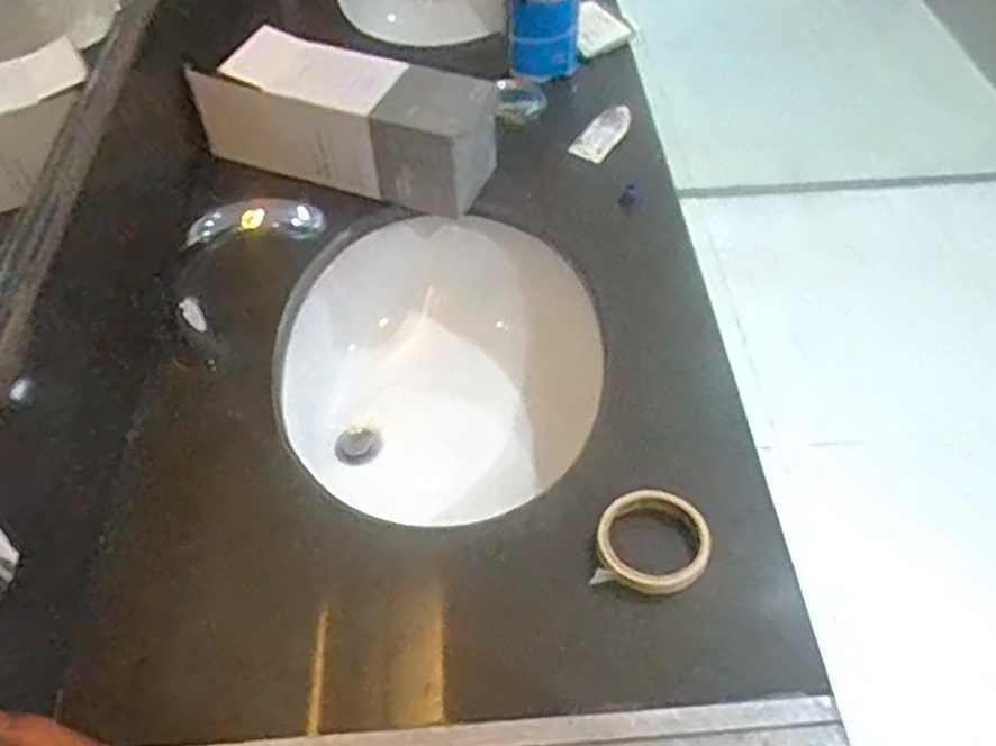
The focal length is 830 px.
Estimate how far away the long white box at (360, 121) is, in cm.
97.1
